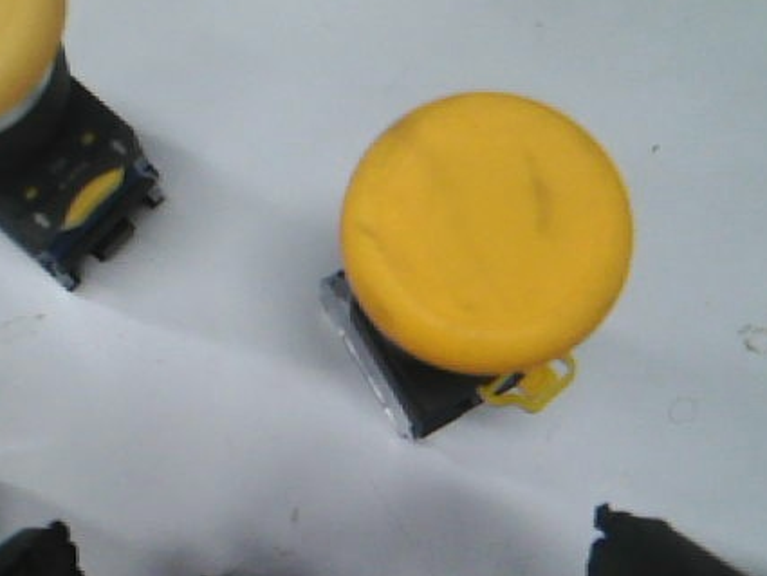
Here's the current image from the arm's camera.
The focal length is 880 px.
How wide should I open the fingers to get around the yellow button at (x=488, y=237) in centimetres? Number only.
3.7
Looking at this photo, what's the depth of the yellow button at (x=488, y=237) in centimetres? Number only.
11.4
